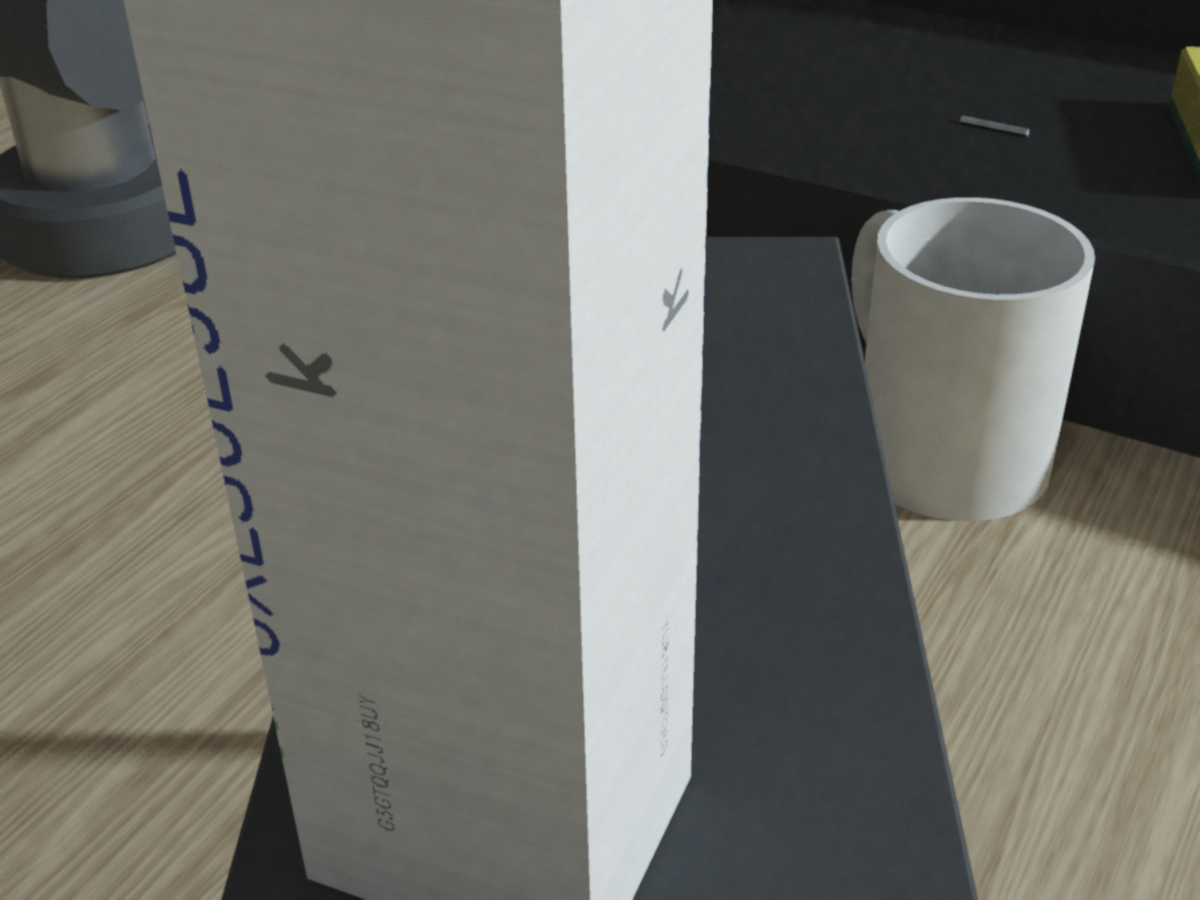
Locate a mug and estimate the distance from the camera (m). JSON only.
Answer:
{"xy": [969, 351], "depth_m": 0.485}

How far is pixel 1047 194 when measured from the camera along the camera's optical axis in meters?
0.723

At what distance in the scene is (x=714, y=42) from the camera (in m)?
0.891

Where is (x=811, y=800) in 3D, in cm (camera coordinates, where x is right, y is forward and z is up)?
(3.2, 22.7, -5.4)

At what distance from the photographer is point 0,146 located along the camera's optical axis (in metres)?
0.795

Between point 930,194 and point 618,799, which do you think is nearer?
point 618,799

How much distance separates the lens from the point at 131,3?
139 millimetres

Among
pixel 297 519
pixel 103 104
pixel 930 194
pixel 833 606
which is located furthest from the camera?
pixel 930 194

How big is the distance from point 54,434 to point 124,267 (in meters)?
0.124

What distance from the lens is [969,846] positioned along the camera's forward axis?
0.411 meters

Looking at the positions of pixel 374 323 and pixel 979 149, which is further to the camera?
pixel 979 149

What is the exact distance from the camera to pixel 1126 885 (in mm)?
400

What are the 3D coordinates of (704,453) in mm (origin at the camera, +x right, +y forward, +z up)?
(21, 299, -1)

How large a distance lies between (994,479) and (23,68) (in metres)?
0.431

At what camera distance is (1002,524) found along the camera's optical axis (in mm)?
524

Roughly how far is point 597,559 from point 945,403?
35.7 centimetres

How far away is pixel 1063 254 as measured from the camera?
1.690 feet

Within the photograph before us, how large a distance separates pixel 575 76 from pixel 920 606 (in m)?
0.387
